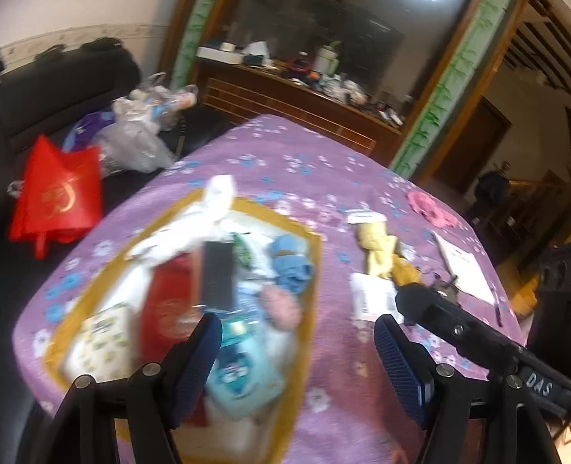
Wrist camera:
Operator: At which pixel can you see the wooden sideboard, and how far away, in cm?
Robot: (294, 104), 123.5 cm
